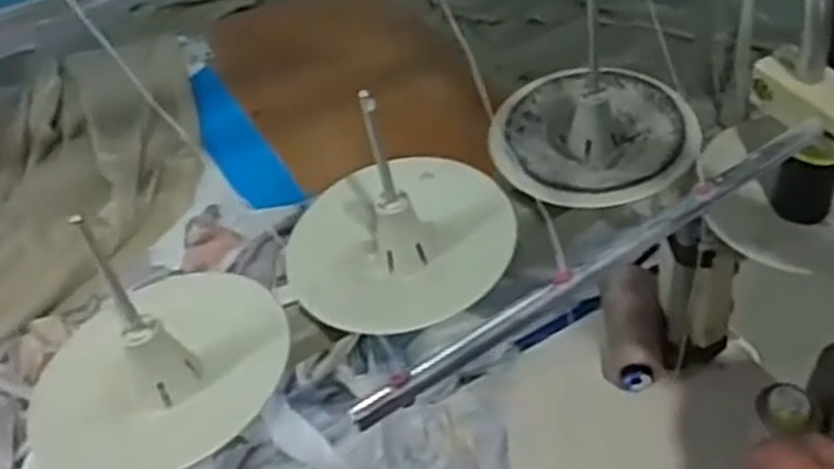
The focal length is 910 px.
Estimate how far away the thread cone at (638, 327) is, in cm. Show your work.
Edge pixels: (631, 263), (636, 392)
Real size ≈ 11.2 cm
Size in the image = √((636 - 631)² + (392 - 263)²) = 129 px
Depth = focal length · real size / size in the image = 910 · 11.2 / 129 = 79.0 cm
